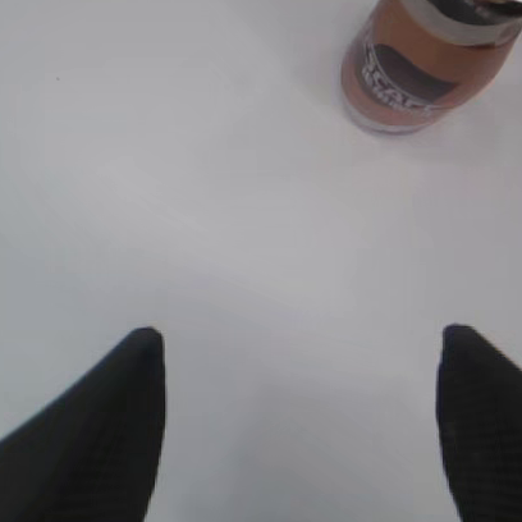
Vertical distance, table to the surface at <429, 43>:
10cm
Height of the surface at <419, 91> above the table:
7cm
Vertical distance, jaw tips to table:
18cm
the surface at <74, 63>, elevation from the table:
0cm
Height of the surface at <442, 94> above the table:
7cm
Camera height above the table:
30cm
